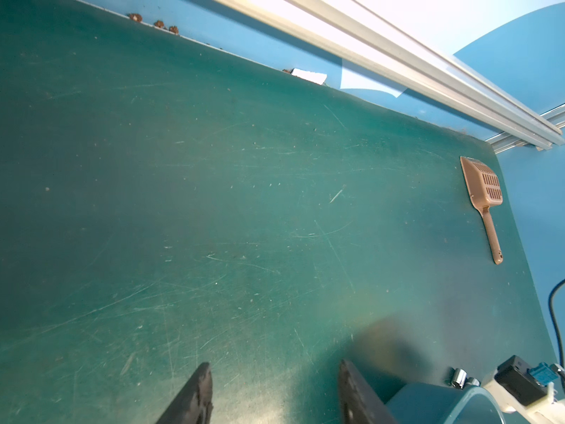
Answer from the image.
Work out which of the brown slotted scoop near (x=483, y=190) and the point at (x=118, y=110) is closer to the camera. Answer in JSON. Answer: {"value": "point at (x=118, y=110)"}
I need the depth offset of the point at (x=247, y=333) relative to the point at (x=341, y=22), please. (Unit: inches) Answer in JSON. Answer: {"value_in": -1.2}
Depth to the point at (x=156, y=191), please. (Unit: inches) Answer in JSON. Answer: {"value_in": 6.6}
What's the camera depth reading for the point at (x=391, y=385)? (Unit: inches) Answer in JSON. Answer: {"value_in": 9.3}
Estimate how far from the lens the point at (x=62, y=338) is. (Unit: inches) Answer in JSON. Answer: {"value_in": 4.9}
